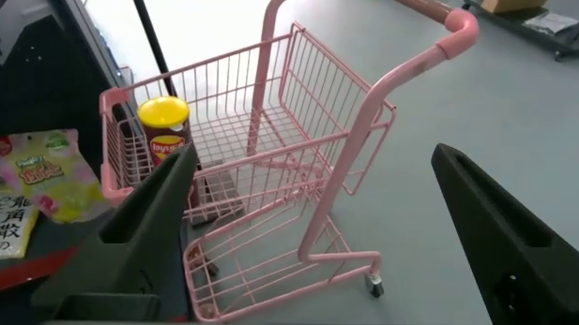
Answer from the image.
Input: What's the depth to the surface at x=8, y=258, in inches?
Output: 23.6
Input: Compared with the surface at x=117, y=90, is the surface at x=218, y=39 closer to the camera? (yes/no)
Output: No.
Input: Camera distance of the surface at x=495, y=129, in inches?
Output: 68.3
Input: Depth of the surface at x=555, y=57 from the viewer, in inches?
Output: 87.5
